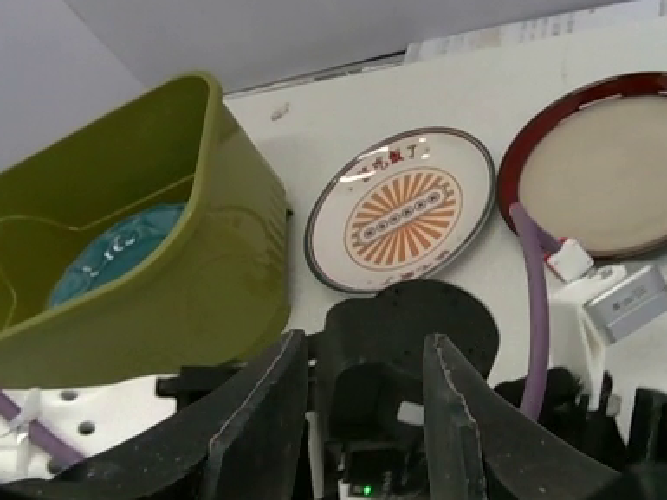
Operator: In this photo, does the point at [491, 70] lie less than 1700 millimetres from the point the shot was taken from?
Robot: Yes
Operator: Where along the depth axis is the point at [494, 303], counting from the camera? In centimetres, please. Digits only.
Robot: 54.0
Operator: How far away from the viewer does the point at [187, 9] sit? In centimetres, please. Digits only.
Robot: 94.2
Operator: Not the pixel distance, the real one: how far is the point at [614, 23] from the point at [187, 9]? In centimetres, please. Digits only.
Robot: 55.6
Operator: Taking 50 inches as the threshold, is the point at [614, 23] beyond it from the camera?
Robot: No
